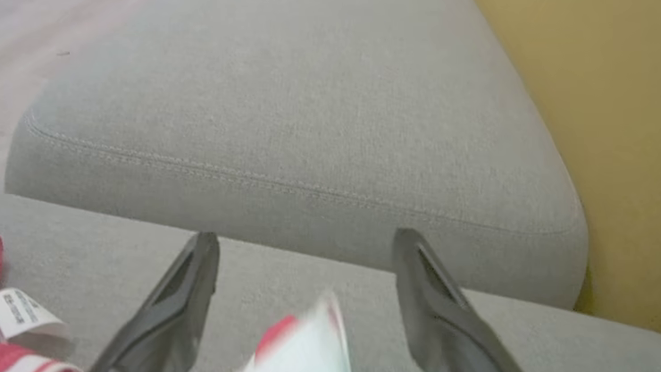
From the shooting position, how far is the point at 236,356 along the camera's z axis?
0.632 ft

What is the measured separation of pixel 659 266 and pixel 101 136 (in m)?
0.487

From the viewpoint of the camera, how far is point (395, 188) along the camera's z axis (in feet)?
1.229

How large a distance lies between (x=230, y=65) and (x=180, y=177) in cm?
14.4

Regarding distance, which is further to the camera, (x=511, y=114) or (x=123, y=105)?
(x=511, y=114)

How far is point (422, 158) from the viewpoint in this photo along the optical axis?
1.302ft

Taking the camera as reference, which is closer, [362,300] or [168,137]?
[362,300]

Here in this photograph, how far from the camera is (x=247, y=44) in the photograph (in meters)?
0.482

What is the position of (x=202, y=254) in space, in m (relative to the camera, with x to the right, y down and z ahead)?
(-0.028, 0.015, 0.094)

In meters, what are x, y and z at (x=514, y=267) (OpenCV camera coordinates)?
(0.157, 0.071, 0.386)

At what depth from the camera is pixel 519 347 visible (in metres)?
0.243

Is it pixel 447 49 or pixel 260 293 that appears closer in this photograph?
pixel 260 293

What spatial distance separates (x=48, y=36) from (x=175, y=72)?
1057mm

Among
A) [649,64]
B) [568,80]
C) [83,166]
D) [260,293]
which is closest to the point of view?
[260,293]

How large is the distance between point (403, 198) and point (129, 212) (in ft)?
0.761

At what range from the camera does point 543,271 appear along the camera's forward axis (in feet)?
1.291

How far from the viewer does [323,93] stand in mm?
435

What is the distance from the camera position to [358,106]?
0.430m

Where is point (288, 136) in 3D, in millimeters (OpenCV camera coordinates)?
(-37, -43, 387)

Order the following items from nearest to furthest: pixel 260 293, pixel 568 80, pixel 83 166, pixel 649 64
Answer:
pixel 260 293, pixel 83 166, pixel 649 64, pixel 568 80

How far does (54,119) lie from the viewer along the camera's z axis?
0.370 m

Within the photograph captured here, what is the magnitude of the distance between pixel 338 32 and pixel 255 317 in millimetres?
413

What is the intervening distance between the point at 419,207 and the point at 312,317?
17.5 cm
